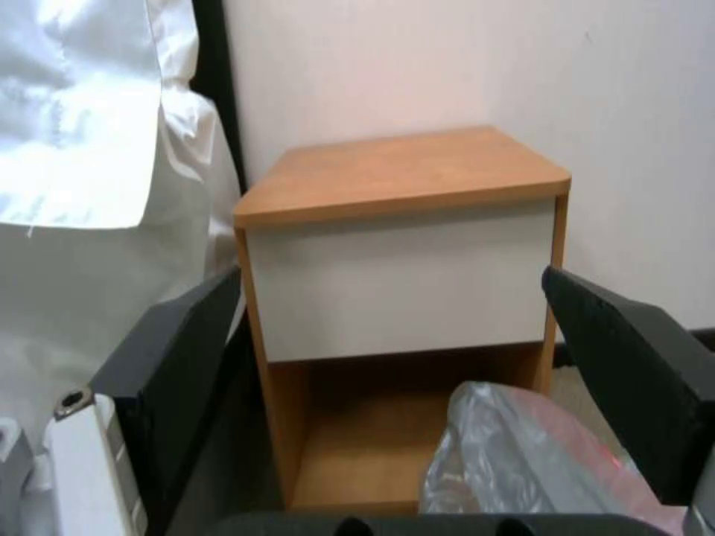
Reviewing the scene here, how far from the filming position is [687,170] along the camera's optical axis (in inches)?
27.64

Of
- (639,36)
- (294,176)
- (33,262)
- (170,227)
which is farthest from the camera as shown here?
(639,36)

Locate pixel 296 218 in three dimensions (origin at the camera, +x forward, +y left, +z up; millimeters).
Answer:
(408, 69, 43)

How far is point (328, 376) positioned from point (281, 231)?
42.2 cm

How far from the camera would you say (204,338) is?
3.88 inches

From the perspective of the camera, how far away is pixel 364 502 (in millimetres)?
570

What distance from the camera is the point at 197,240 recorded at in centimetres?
30.6

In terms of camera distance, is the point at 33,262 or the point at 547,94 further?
the point at 547,94

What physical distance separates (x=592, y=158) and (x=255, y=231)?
0.653 meters

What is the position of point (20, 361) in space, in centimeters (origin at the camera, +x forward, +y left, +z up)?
(19.7, 18.4, -3.8)

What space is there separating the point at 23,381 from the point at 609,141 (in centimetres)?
86.2

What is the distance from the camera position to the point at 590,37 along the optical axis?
0.641m

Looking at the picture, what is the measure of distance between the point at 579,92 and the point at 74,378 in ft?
2.612

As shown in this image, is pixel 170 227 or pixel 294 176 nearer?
pixel 170 227

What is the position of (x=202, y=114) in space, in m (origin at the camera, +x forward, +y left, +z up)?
(0.499, 0.213, 0.161)

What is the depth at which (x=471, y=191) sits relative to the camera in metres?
0.386

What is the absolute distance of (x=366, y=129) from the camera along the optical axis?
0.704 m

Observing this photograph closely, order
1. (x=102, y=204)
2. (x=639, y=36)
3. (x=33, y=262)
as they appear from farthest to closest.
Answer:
1. (x=639, y=36)
2. (x=33, y=262)
3. (x=102, y=204)

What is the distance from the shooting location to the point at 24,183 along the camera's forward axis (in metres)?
0.155

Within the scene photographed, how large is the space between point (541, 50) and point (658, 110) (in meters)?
0.244

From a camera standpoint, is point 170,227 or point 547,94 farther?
point 547,94

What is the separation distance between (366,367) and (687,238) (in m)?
0.697

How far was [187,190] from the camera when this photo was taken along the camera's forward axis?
0.876 ft
